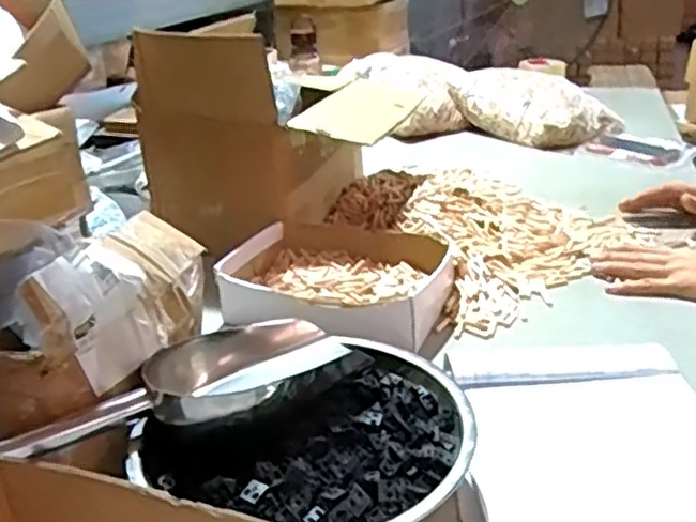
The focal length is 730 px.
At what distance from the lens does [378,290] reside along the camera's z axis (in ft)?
2.68

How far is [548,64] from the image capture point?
1735 mm

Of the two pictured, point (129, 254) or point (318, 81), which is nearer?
point (129, 254)

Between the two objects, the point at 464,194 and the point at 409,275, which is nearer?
the point at 409,275

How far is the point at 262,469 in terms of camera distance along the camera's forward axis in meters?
0.48

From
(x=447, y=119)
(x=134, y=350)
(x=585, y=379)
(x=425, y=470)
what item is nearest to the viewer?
(x=425, y=470)

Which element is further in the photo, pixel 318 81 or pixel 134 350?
pixel 318 81

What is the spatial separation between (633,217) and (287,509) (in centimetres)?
76.8

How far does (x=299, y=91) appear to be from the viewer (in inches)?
38.69

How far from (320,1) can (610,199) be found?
2.812 ft

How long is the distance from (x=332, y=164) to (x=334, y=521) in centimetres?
64.3

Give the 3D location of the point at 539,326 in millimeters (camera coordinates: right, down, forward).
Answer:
(208, 72, 792)

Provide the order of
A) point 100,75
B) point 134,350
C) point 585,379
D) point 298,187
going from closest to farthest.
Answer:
point 134,350
point 585,379
point 298,187
point 100,75

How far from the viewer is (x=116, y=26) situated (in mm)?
1235

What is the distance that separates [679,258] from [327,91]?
49.9 centimetres

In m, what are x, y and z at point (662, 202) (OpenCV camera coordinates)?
(0.437, -0.081, 1.012)

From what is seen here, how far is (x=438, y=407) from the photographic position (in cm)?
57.6

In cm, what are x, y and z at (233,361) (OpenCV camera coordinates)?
(-9.5, 8.4, 60.8)

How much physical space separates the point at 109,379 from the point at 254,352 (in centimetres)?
12.4

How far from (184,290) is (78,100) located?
27.66 inches

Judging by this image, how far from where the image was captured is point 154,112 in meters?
0.92

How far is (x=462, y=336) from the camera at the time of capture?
0.78 m

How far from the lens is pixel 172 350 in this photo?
0.58m
